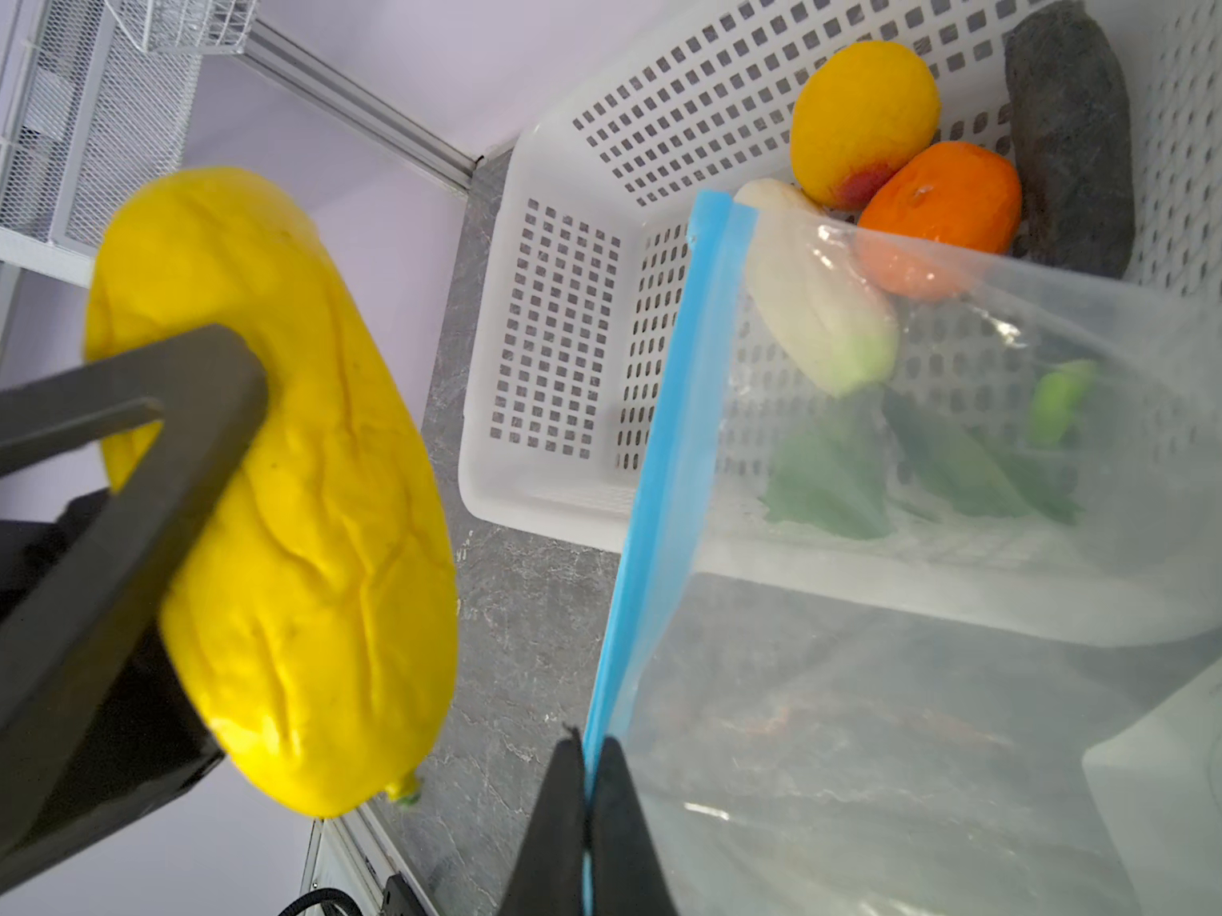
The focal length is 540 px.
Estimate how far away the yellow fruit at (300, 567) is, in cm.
9.4
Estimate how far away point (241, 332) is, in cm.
9.6
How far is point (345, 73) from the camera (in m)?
0.61
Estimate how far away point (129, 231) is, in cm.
10.0
